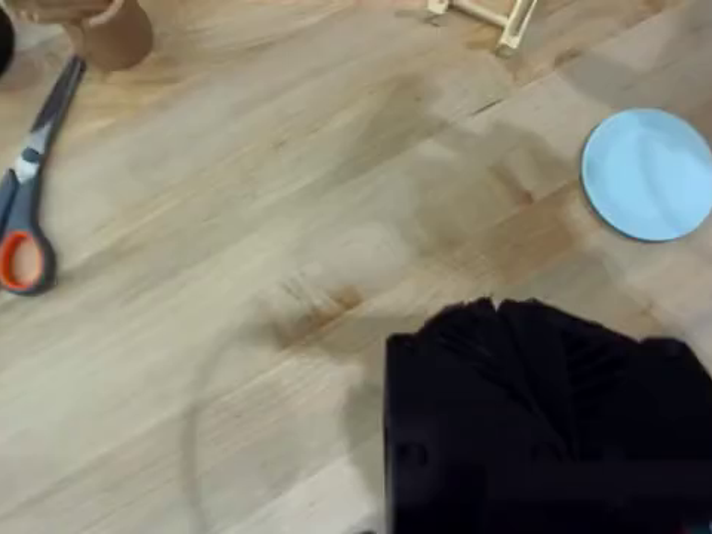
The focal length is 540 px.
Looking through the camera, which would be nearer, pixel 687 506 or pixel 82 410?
pixel 687 506

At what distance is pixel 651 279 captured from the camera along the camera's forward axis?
1.413 ft

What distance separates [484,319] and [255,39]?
0.377 m

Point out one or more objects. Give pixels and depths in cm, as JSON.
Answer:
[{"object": "sky-blue plate", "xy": [651, 172], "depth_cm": 44.3}]

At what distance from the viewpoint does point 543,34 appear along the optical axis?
1.542 feet

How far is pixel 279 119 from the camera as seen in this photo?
1.475 feet

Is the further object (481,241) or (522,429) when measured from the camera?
(481,241)

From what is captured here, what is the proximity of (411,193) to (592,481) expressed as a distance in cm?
35.0

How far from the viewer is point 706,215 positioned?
1.423ft

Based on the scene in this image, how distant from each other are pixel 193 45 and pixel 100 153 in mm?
119

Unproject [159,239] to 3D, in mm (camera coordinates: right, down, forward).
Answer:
(-154, -21, 429)

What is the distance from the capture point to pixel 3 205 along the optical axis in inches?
16.56

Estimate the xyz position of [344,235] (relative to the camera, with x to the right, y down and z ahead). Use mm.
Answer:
(-9, -25, 432)

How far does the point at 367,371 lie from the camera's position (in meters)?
0.413

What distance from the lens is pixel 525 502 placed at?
102mm

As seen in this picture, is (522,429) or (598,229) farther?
(598,229)

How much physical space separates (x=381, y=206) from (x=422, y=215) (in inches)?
1.31

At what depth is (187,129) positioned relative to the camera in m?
0.446
